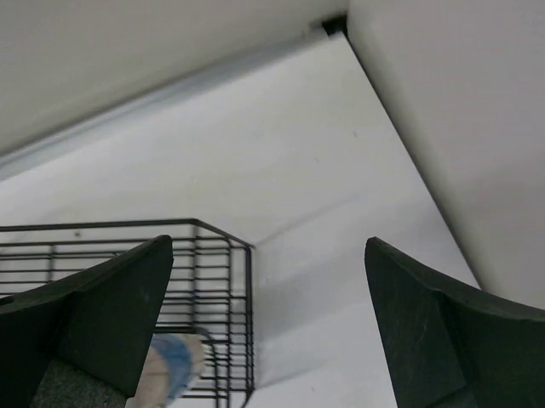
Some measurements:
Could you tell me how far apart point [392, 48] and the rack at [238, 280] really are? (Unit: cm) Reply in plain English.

The rack at [238, 280] lies at a distance from point [392, 48] of about 39 centimeters.

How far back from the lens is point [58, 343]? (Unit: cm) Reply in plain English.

In this image, the depth of point [58, 343] is roughly 7 centimeters.

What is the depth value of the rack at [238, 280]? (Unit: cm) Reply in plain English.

The camera is separated from the rack at [238, 280] by 48 centimeters.

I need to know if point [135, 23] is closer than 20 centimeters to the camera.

No.

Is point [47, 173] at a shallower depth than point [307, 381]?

No.

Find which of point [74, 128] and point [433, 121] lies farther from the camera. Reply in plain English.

Comparing point [74, 128] with point [433, 121], the object at greater depth is point [74, 128].

